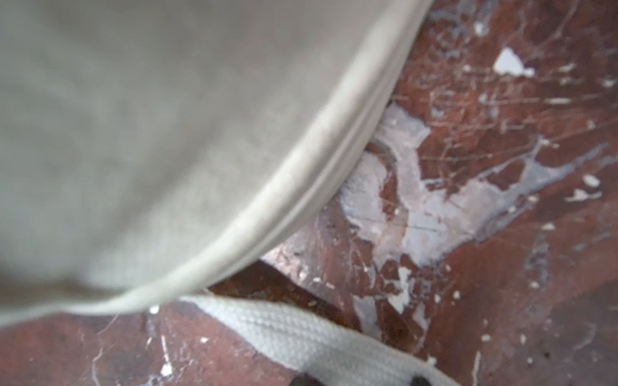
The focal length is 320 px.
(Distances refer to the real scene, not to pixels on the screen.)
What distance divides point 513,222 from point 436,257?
21mm

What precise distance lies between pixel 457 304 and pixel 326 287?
3.6 cm

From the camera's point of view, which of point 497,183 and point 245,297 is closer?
point 497,183

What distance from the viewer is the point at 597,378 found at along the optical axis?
7.7cm

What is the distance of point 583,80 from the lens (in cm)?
6.5

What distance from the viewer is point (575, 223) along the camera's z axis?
0.232 ft

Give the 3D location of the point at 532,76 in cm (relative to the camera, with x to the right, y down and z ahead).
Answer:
(5.0, -2.4, 6.7)

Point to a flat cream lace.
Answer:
[339, 349]

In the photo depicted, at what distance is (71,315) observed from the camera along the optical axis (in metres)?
0.12

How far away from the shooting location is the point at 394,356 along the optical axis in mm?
89

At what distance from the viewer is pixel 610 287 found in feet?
0.23

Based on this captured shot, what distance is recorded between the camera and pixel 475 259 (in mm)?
78

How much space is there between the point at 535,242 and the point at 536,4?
51mm

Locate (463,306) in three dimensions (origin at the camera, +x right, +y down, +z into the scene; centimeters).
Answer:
(4.2, 2.9, 8.2)

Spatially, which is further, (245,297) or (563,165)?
(245,297)

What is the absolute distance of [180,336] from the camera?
0.350 ft

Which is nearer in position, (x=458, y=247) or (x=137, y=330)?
(x=458, y=247)

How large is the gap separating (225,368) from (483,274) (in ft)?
0.27
